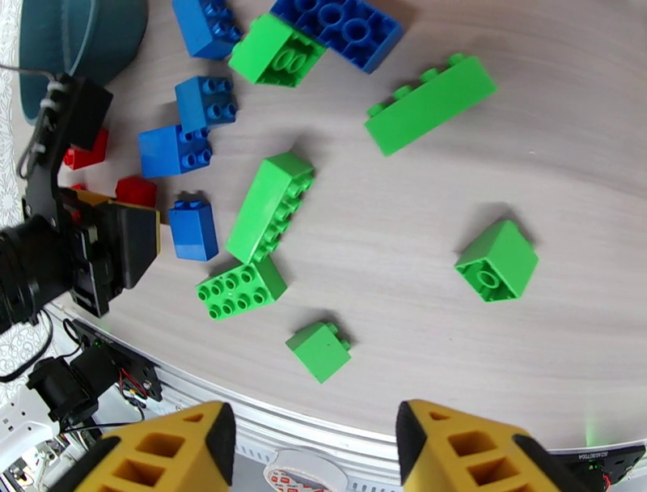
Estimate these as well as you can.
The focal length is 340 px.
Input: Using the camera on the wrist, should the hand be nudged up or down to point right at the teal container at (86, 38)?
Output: up
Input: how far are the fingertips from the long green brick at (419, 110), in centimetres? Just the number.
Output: 12.5
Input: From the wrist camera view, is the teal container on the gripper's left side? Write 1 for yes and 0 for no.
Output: 1
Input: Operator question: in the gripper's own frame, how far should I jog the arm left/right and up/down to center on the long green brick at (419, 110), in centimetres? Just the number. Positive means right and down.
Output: 4.1, -7.6
